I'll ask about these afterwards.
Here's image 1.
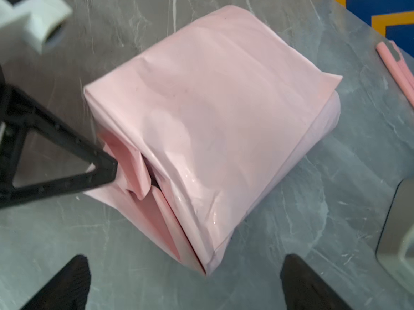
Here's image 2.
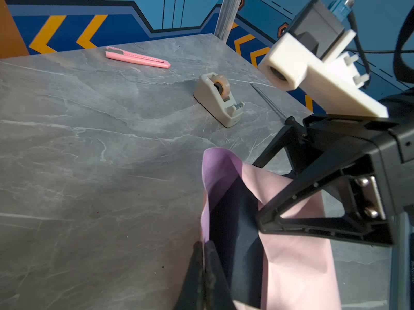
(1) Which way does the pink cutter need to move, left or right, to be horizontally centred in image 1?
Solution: left
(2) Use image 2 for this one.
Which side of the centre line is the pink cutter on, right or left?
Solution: left
